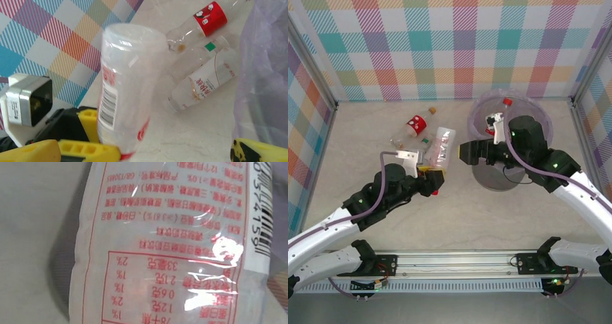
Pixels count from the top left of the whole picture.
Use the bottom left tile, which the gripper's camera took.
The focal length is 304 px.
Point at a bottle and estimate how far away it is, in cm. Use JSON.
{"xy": [171, 257], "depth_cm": 6.0}
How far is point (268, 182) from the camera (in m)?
0.072
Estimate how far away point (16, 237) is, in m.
0.398
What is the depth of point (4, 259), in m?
0.369
